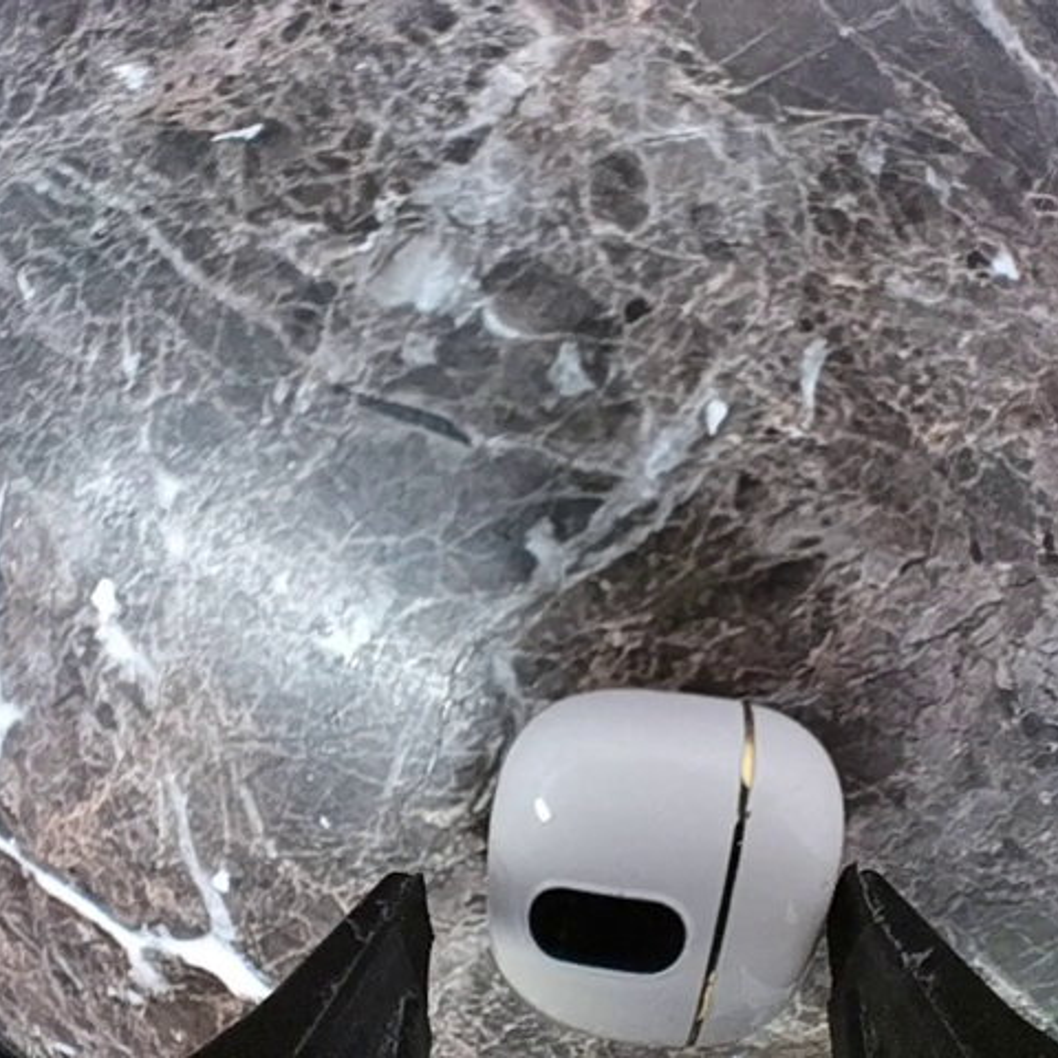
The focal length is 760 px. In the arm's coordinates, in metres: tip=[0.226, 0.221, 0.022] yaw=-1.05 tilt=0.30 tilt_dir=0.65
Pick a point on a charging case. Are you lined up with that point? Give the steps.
Charging case: pixel (664, 849)
Where the gripper would land: (629, 914)
Error right in the picture ≈ 0.004 m
Error up in the picture ≈ 0.016 m
Picture right, in the arm's axes = (cos(yaw), sin(yaw)) = (cos(-1.05), sin(-1.05)) = (0.498, -0.867)
Picture up, in the arm's axes = (-sin(yaw), cos(yaw)) = (0.867, 0.498)
Move = error right × picture right + error up × picture up = 0.004 × (0.498, -0.867) + 0.016 × (0.867, 0.498) = (0.016, 0.004) m
Target = tip + move = (0.226, 0.221) + (0.016, 0.004) = (0.242, 0.225) m
Distance to move = √(0.016² + 0.004²) = 0.016 m
Lined up (within 0.02 m)? 0.016 < 0.02, so yes
